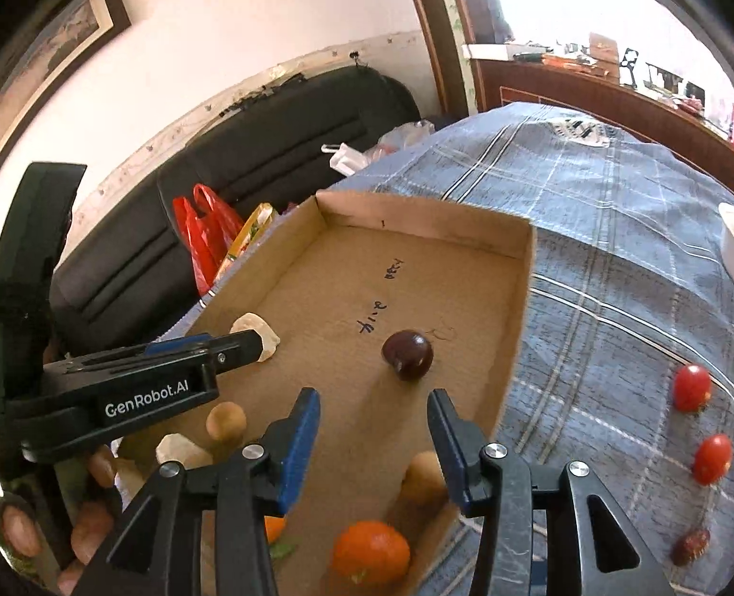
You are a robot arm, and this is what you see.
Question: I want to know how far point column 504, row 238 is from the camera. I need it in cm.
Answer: 20.3 centimeters.

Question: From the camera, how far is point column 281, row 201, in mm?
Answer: 943 millimeters.

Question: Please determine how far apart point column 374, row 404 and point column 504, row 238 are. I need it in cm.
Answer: 15.2 centimeters.

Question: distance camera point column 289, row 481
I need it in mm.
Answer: 67 millimeters.

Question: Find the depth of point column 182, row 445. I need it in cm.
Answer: 14.3 centimeters.

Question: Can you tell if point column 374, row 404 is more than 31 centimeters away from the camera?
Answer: No.

